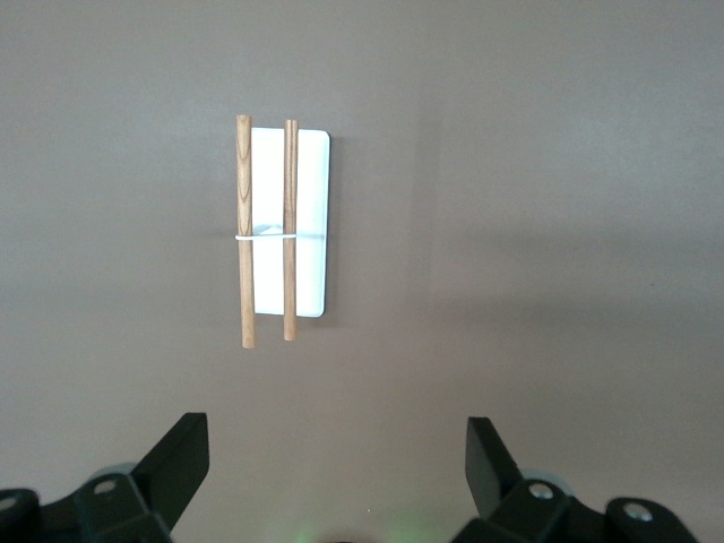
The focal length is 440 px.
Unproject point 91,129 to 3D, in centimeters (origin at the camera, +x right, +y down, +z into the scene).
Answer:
(-35.3, -18.9, 55.9)

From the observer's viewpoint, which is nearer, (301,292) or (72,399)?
(301,292)

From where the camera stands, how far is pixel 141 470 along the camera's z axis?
11.7cm

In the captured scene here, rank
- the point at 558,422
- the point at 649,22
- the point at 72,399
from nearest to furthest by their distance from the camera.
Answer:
the point at 649,22 < the point at 558,422 < the point at 72,399

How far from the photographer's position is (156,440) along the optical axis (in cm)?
65.1

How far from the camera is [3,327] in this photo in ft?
2.054

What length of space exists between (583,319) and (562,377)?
0.084 m

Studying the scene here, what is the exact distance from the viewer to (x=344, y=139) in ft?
1.786

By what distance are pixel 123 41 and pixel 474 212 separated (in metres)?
0.483

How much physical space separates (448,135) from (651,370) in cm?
41.3

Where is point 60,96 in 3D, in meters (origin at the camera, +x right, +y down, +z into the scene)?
(-0.388, -0.229, 0.553)

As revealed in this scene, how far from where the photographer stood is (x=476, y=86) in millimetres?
522

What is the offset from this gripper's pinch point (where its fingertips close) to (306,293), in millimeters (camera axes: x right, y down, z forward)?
(-69, -39, 420)

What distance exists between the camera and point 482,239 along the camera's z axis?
560 millimetres

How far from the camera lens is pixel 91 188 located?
0.576 meters

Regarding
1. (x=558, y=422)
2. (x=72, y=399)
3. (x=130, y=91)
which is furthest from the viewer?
(x=72, y=399)

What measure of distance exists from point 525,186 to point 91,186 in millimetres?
563

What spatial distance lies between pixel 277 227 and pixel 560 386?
437mm

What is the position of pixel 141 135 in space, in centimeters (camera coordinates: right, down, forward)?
(-28.6, -18.1, 55.7)

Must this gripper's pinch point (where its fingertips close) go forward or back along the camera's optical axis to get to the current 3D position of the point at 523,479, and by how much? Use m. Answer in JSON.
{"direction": "back", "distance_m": 0.047}

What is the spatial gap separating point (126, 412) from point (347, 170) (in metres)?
0.481

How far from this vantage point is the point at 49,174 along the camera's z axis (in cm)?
57.4

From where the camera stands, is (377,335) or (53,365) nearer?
(377,335)

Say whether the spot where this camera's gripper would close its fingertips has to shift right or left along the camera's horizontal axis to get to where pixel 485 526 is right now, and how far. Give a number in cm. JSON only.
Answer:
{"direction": "right", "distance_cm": 3.5}

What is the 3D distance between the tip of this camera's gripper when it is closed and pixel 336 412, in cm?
48.0

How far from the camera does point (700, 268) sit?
0.552 meters
